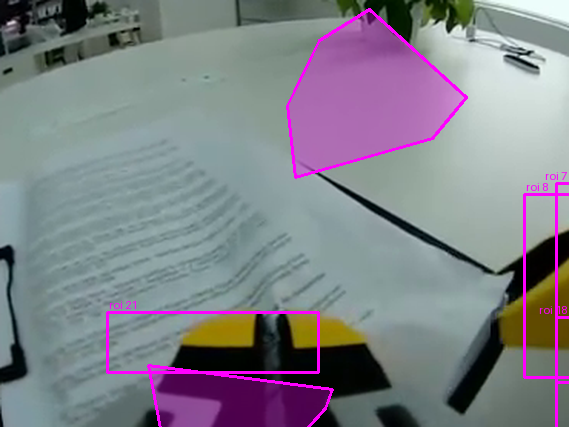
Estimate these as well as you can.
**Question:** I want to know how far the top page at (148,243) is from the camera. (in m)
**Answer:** 0.161

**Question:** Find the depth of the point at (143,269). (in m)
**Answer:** 0.147

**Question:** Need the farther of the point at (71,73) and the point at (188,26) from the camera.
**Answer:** point at (188,26)

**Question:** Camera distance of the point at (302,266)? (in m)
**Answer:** 0.148

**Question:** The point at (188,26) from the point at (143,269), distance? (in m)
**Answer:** 2.810

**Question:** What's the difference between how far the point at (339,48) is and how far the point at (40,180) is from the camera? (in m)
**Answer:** 0.391

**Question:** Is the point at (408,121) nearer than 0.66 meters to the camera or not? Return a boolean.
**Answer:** true

